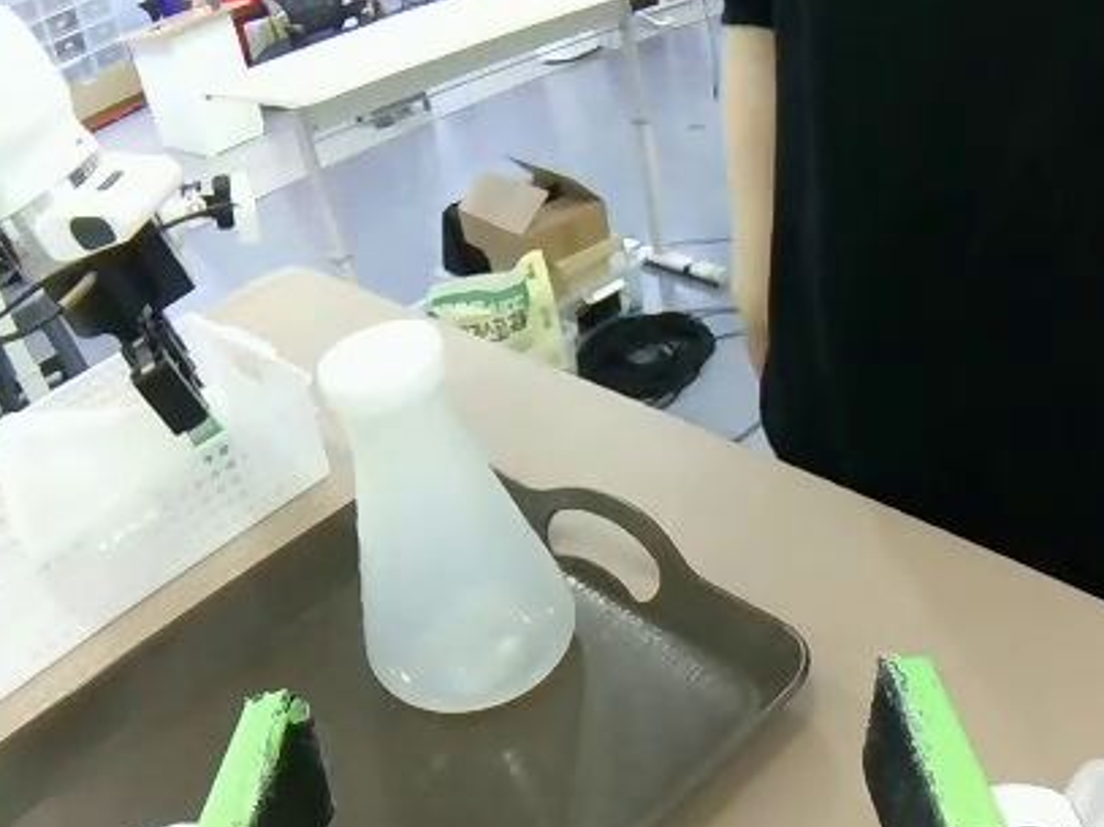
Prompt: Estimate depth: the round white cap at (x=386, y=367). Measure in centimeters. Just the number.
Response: 36.6

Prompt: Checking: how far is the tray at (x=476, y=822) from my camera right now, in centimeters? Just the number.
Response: 39.7

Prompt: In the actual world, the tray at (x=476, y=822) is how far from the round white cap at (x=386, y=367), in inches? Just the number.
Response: 7.6

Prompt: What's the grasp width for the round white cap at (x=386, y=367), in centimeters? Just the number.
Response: 4.9

